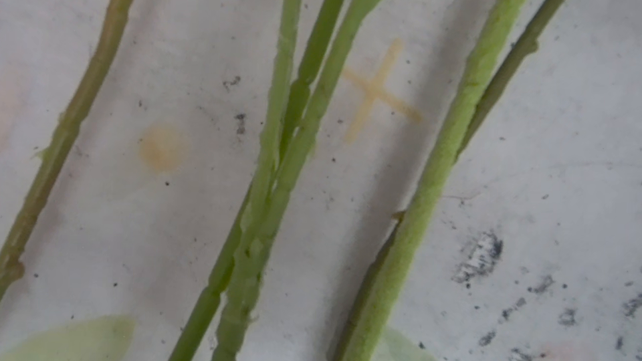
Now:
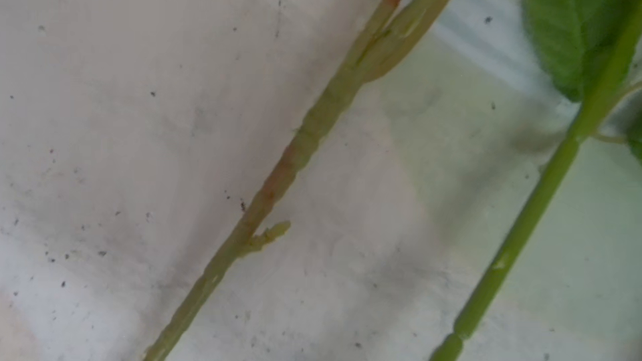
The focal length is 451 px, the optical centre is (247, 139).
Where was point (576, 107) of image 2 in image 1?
out of view
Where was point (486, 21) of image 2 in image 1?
out of view
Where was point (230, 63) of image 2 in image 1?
out of view
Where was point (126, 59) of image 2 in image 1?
out of view
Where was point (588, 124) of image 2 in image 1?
out of view
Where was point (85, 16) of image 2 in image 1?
out of view
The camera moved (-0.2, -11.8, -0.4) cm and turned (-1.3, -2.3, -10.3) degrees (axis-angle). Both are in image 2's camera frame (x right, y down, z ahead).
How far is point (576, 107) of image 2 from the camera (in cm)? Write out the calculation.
Match in image 1: out of view, so can't triangulate
Estimated depth: about 12.8 cm
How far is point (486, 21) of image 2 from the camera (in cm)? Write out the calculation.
Match in image 1: out of view, so can't triangulate
Estimated depth: about 12.4 cm
